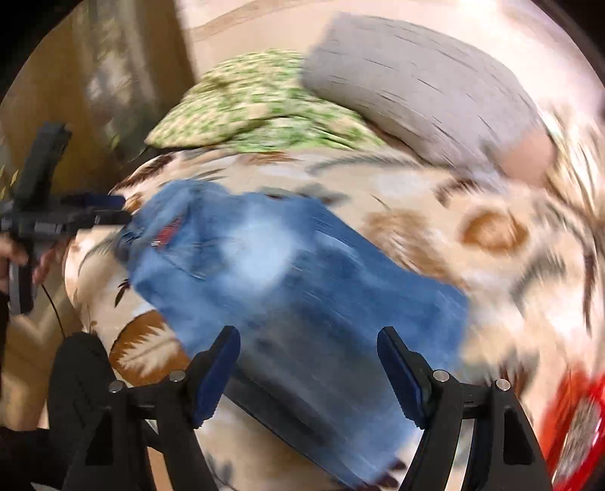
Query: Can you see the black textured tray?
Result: No.
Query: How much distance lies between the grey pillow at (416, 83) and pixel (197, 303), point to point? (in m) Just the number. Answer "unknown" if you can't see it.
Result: 0.532
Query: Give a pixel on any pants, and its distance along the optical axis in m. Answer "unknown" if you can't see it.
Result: (303, 283), 0.220 m
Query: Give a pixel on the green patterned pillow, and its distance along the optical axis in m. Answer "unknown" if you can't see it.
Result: (257, 98), 0.431 m
